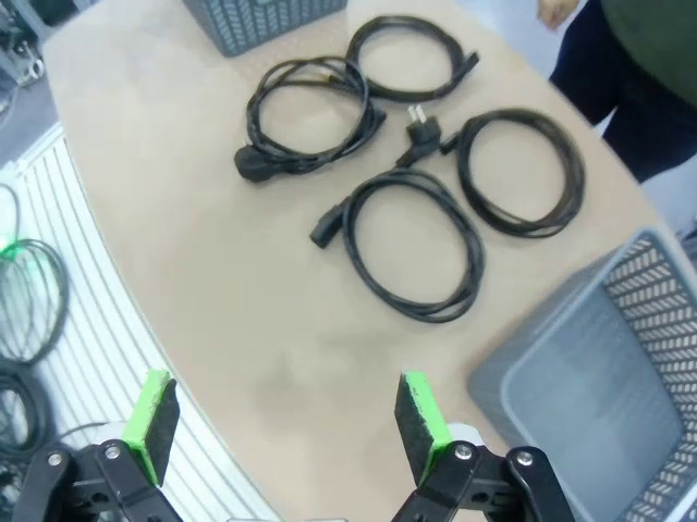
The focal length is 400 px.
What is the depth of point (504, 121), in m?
0.449
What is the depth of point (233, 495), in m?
0.484
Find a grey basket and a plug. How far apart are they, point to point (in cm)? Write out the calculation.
Grey basket: pixel (591, 381), depth: about 37.1 cm
Plug: pixel (425, 131), depth: about 40.9 cm
Offset in the image plane: about 33.1 cm
Depth offset = 40.9 - 37.1 = 3.8 cm
Straight-line distance = sqrt(offset in the image plane^2 + depth offset^2) = sqrt(33.1^2 + 3.8^2) = 33.3 cm
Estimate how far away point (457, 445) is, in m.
0.089
